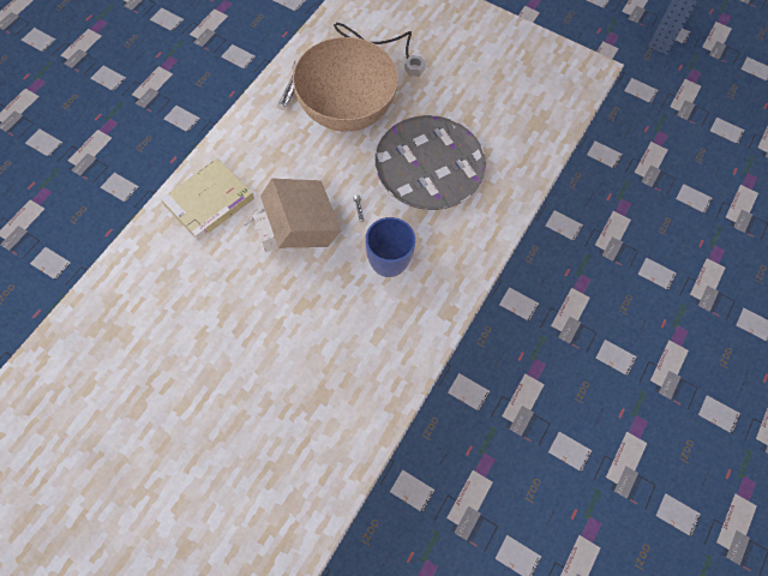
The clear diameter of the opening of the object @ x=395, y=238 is 6.7cm.
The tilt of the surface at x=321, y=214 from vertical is 59 degrees.
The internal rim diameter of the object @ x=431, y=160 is 17.9cm.
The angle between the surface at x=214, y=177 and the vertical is 90 degrees.
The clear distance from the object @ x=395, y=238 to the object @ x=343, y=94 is 17.5cm.
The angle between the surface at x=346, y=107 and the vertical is 90 degrees.
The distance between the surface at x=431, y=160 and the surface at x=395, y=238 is 16.7cm.
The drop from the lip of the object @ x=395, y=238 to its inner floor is 6.8cm.
